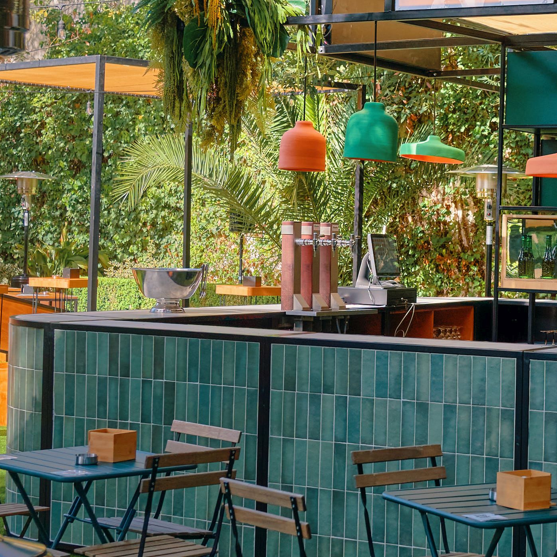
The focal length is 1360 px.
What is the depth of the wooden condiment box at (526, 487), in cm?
445.7
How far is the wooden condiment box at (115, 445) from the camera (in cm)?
514.8
